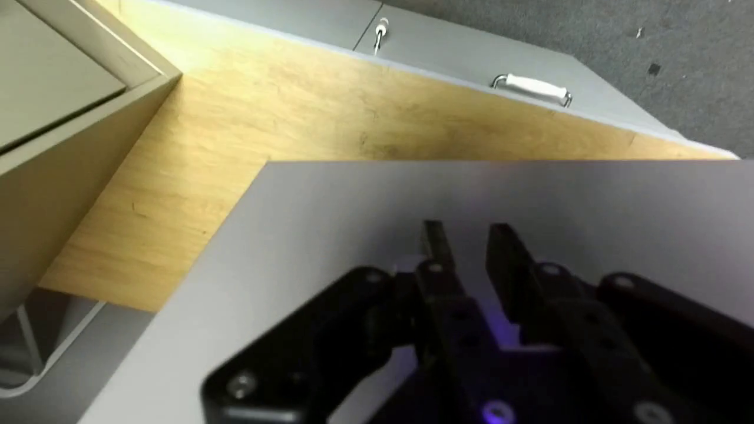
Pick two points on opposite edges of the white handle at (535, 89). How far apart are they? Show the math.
Real span ≈ 13.8 cm
Endpoints: (495, 78), (571, 99)
Span in the image = √((571 - 495)² + (99 - 78)²) = 79 px
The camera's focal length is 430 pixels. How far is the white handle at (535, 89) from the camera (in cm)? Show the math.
Depth = focal length × real span / span in the image = 430 × 13.8 / 79 = 75.1 cm
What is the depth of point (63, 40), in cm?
50.1
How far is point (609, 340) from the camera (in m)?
0.090
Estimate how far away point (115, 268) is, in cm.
87.2
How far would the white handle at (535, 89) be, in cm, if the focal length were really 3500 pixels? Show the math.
Depth = focal length × real span / span in the image = 3500 × 13.8 / 79 = 611.4 cm
